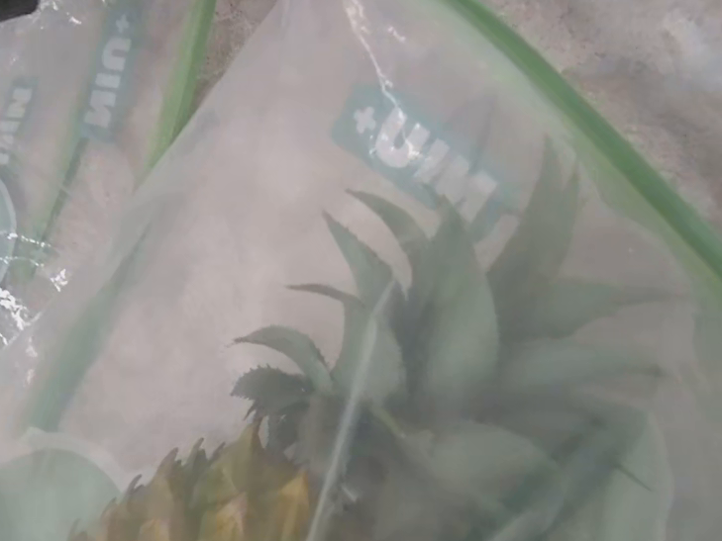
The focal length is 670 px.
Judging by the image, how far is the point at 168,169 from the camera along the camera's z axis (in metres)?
0.314

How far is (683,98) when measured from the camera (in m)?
0.273

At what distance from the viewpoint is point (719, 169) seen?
0.843 ft

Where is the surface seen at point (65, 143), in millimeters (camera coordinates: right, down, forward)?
(-162, -63, 349)

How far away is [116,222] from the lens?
0.318m

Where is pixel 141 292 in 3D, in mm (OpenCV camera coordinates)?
(-102, 10, 292)

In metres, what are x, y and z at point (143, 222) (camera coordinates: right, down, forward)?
(-0.105, -0.020, 0.307)

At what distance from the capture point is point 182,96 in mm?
336

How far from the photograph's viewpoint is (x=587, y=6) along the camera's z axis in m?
0.302

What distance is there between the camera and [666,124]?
270 millimetres

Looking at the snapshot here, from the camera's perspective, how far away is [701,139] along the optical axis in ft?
0.864

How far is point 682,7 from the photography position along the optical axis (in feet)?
0.949
